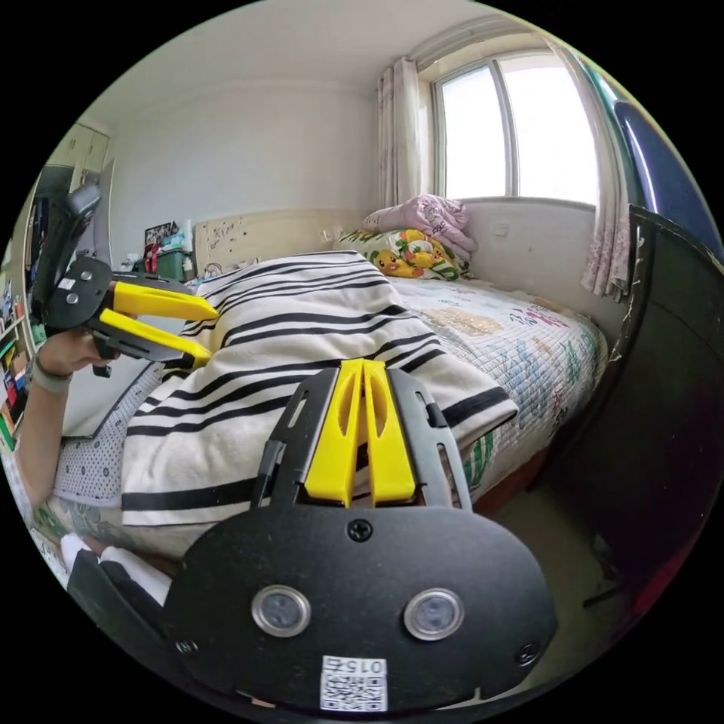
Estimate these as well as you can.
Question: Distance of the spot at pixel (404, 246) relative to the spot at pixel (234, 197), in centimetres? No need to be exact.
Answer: It's about 188 cm.

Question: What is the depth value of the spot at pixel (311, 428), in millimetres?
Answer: About 78 mm.

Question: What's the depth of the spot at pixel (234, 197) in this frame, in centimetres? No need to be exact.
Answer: It's about 149 cm away.

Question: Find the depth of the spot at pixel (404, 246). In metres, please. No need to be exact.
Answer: Roughly 1.04 m from the viewpoint.

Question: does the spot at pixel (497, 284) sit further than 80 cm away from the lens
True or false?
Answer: True.

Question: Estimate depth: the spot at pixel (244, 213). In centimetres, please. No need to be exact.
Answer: 160 cm from the camera.

